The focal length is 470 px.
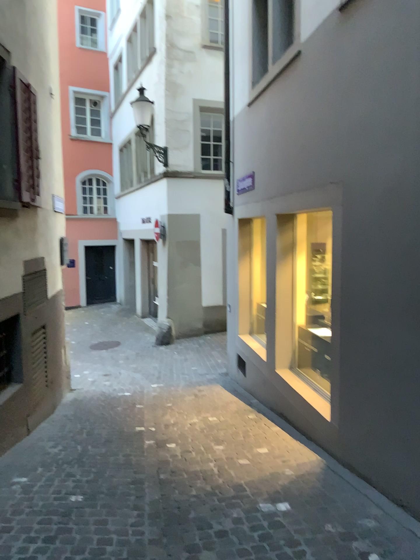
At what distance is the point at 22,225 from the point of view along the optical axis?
427cm

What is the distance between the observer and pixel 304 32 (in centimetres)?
400

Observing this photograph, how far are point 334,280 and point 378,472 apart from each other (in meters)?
1.34

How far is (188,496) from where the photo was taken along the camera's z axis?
3135 mm

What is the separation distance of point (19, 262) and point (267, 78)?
3101 millimetres

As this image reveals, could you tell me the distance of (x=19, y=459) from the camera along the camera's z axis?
375 cm

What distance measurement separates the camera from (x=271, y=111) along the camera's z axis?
4891mm

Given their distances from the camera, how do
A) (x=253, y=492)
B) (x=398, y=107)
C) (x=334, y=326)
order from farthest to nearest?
1. (x=334, y=326)
2. (x=253, y=492)
3. (x=398, y=107)

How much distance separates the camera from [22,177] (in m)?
4.41

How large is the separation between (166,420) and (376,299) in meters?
2.75

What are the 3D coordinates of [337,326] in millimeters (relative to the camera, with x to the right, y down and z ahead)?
(966, 394, 3520)

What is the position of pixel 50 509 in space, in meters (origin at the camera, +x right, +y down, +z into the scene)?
(-0.99, 1.46, 2.89)

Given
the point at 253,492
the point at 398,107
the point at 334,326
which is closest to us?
the point at 398,107

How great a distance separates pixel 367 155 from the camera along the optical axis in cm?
306

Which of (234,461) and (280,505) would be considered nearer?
(280,505)

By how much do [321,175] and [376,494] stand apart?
93.4 inches

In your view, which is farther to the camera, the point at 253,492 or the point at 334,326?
the point at 334,326

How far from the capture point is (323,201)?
3.91 m

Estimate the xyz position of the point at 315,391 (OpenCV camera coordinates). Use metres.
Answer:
(0.99, 1.10, 4.35)

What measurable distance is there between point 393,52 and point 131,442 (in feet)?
12.1

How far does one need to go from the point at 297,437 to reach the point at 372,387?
1.40m

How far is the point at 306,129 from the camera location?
13.4 ft
